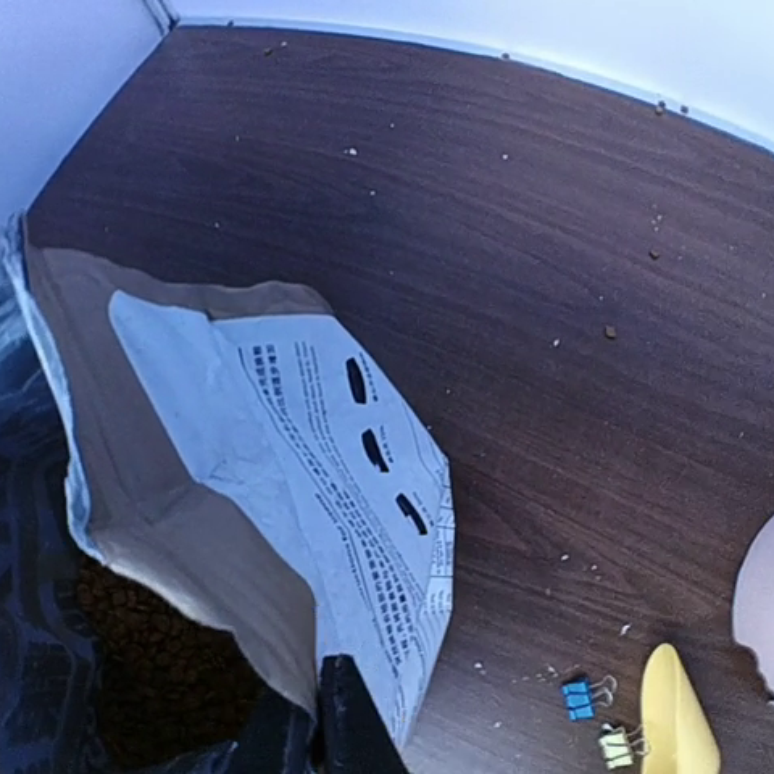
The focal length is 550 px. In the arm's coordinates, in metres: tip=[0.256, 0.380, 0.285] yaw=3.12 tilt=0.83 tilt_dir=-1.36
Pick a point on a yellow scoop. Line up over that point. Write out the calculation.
Yellow scoop: at (679, 740)
Where the gripper would land: (420, 615)
Offset right in the image ≈ 0.163 m
Offset up in the image ≈ -0.102 m
Image right, in the arm's axes = (cos(yaw), sin(yaw)) = (cos(3.12), sin(3.12)) = (-1.000, 0.022)
Image up, in the arm's axes = (-sin(yaw), cos(yaw)) = (-0.022, -1.000)
Move = offset right × image right + offset up × image up = 0.163 × (-1.000, 0.022) + (-0.102) × (-0.022, -1.000) = (-0.161, 0.106) m
New position = tip + move = (0.256, 0.380) + (-0.161, 0.106) = (0.095, 0.486) m
Distance to move = √((-0.161)² + 0.106²) = 0.193 m
Lined up already (within 0.02 m)? 0.193 ≥ 0.02, so no
